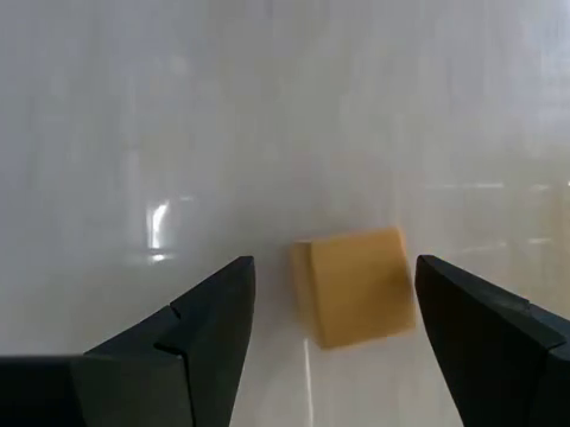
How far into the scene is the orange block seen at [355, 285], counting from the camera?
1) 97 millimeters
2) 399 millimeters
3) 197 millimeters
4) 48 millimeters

1

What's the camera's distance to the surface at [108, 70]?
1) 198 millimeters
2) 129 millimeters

2

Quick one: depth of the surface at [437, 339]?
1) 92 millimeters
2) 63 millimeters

1

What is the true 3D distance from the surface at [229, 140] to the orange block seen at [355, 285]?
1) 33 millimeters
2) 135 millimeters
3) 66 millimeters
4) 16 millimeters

3

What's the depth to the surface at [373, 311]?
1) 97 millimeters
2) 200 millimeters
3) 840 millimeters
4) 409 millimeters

1

